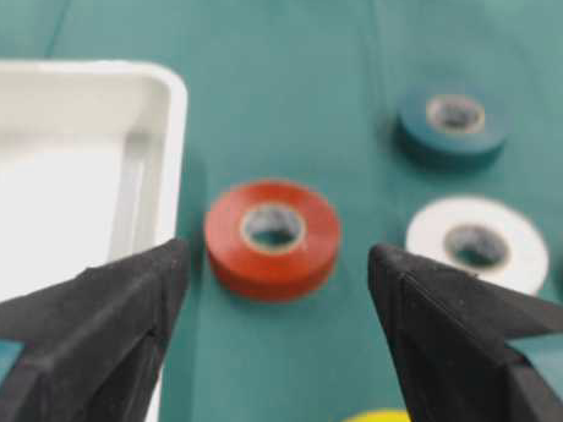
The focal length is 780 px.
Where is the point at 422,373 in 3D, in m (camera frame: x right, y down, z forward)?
(0.025, 0.028, 0.136)

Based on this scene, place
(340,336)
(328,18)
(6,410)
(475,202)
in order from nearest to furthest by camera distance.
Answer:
(6,410)
(340,336)
(475,202)
(328,18)

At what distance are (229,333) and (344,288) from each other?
0.228ft

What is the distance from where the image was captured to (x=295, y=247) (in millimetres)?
421

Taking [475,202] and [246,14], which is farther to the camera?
[246,14]

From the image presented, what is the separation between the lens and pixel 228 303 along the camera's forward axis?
0.415 meters

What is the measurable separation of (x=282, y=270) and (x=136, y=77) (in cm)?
15.7

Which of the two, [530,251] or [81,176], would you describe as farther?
[81,176]

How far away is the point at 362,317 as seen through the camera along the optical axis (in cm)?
41.4

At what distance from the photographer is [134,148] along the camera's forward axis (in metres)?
0.493

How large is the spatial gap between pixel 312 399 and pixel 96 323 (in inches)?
11.17

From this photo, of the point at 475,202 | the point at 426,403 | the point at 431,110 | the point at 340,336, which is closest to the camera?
the point at 426,403

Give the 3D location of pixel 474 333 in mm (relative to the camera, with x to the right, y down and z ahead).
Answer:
(25, 16, 103)

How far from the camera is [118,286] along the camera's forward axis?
0.126m

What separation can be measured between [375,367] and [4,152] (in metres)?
0.265

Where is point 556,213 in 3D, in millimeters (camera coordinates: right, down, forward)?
(165, 2, 474)

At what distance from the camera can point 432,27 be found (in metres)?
0.606

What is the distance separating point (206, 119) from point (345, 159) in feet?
0.319

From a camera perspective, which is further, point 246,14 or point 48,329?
point 246,14

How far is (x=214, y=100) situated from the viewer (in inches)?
20.95

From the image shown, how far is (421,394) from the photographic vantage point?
0.134m

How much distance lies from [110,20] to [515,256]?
1.150 ft

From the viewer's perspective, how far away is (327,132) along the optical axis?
1.691 feet
